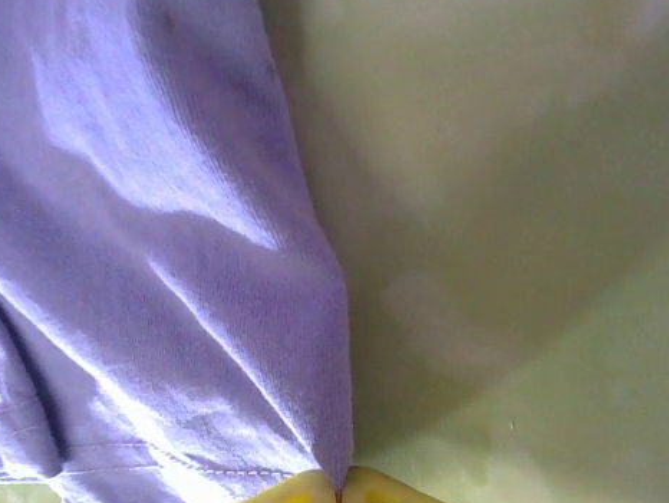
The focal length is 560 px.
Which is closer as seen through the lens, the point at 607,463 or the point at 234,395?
the point at 607,463

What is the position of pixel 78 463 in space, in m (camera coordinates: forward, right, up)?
(0.143, -0.067, -0.056)

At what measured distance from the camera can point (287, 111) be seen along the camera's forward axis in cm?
9.5

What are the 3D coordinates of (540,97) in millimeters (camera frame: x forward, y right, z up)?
(79, 29, 22)

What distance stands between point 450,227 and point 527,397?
0.031 metres

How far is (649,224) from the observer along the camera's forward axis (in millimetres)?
78

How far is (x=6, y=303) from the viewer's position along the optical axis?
0.141 meters

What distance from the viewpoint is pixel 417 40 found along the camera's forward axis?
0.084 meters

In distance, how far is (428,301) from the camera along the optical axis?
3.76 inches

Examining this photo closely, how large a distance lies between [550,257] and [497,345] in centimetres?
1.7

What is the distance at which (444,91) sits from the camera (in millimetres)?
85

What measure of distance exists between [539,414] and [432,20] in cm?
6.5

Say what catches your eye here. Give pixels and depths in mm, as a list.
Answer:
- cloth [125,222]: 111 mm

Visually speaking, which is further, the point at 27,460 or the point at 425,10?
the point at 27,460

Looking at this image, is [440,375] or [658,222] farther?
[440,375]

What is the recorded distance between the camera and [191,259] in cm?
10.2

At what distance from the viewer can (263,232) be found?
95mm
